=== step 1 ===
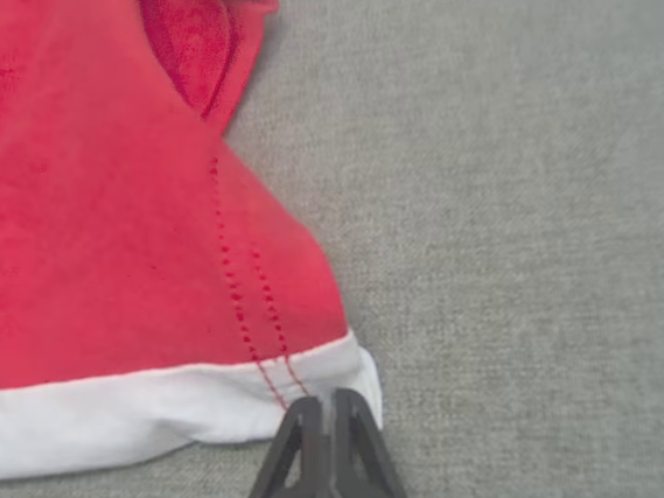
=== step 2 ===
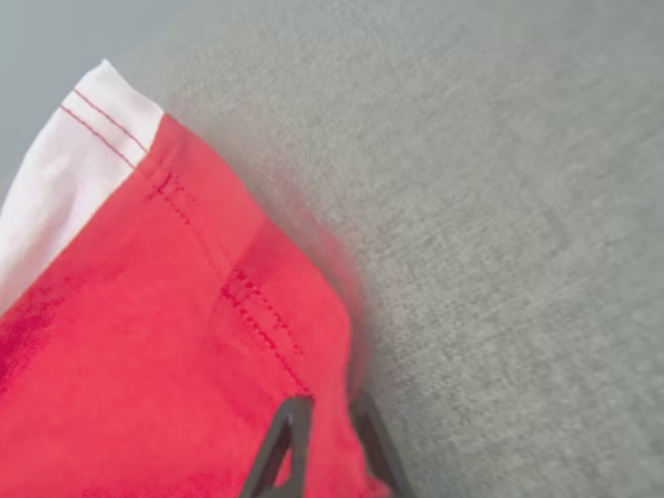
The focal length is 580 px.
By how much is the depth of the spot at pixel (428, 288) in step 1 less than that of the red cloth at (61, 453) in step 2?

3.3 centimetres

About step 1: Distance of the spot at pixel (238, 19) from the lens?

14.7 centimetres

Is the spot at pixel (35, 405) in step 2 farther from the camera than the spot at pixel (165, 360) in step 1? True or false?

True

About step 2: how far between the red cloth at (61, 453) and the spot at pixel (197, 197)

7.4 centimetres

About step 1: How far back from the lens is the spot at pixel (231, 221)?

11.1 centimetres

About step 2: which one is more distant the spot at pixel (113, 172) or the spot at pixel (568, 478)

The spot at pixel (113, 172)

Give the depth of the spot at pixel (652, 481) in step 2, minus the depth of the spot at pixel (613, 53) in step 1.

-4.5 centimetres

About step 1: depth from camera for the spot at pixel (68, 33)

15.0 centimetres

